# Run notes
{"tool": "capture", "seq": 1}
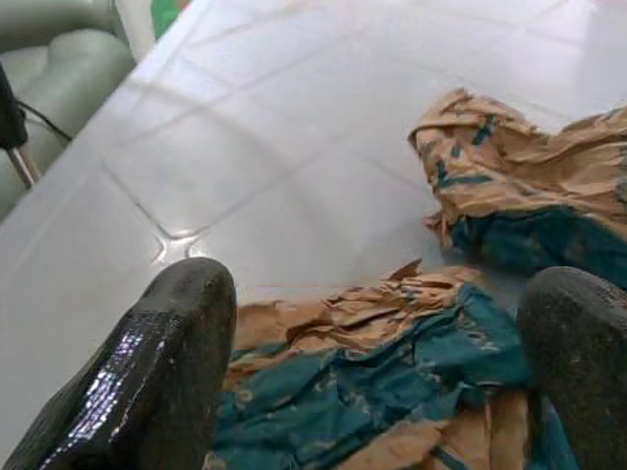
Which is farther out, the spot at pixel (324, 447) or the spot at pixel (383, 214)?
the spot at pixel (383, 214)
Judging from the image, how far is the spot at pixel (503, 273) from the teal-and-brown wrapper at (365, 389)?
8.5 cm
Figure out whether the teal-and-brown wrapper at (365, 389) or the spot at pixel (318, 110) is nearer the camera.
the teal-and-brown wrapper at (365, 389)
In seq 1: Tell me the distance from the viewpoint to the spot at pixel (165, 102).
37.7 cm
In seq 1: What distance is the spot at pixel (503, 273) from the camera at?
18.8 cm
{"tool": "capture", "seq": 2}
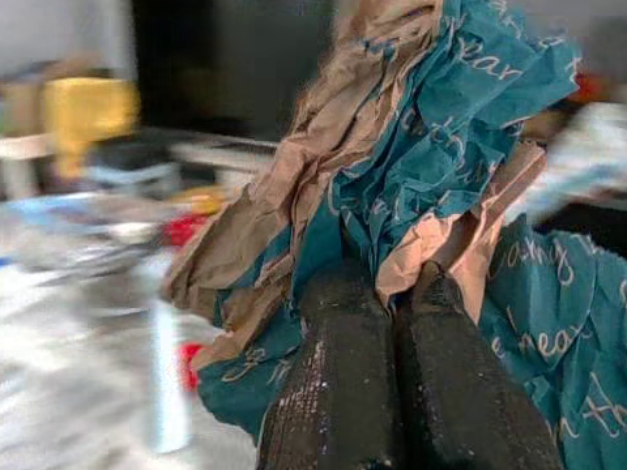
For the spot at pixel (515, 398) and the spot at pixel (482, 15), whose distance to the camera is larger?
the spot at pixel (482, 15)
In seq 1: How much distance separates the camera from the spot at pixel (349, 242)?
22.4 cm
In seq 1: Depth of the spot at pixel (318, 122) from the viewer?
32.0 cm
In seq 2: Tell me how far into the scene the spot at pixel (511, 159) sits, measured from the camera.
11.0 cm
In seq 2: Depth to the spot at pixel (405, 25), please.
11.7 cm
